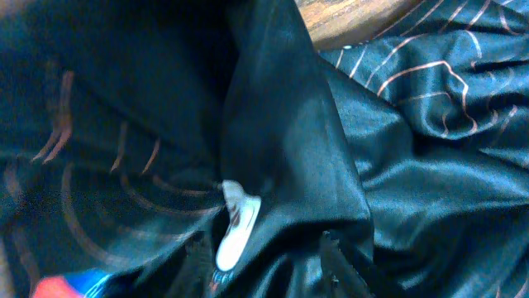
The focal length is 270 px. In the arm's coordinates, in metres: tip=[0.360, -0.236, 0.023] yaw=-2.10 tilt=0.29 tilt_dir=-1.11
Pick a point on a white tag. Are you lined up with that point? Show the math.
White tag: at (234, 236)
Going straight down, the gripper lands at: (259, 227)
Gap right in the image ≈ -0.011 m
Gap up in the image ≈ -0.002 m
Image right, in the arm's axes = (cos(yaw), sin(yaw)) = (cos(-2.10), sin(-2.10)) = (-0.505, -0.863)
Image up, in the arm's axes = (-sin(yaw), cos(yaw)) = (0.863, -0.505)
Move = gap right · image right + gap up · image up = -0.011 · (-0.505, -0.863) + (-0.002) · (0.863, -0.505) = (0.004, 0.011) m
Goal = tip + move = (0.360, -0.236) + (0.004, 0.011) = (0.364, -0.225) m
Length of the move = √(0.004² + 0.011²) = 0.012 m
Lined up (within 0.02 m)? 0.012 < 0.02, so yes
